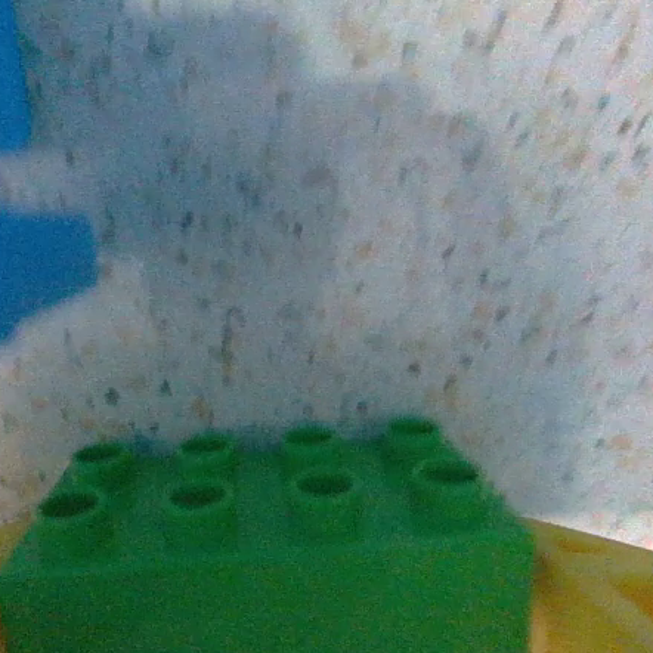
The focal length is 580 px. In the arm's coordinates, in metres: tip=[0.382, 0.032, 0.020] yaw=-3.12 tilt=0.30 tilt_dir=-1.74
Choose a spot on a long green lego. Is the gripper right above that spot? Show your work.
Long green lego: at (318, 557)
Where the gripper would land: (272, 548)
Gap right in the image ~ 0.004 m
Gap up in the image ~ 0.013 m
Image right, in the arm's axes = (cos(yaw), sin(yaw)) = (cos(-3.12), sin(-3.12)) = (-1.000, -0.022)
Image up, in the arm's axes = (-sin(yaw), cos(yaw)) = (0.022, -1.000)
Move = gap right * image right + gap up * image up = 0.004 * (-1.000, -0.022) + 0.013 * (0.022, -1.000) = (-0.004, -0.013) m
Goal = tip + move = (0.382, 0.032) + (-0.004, -0.013) = (0.378, 0.019) m
Distance to move = sqrt((-0.004)**2 + (-0.013)**2) = 0.014 m
Lined up (within 0.02 m)? 0.014 < 0.02, so yes
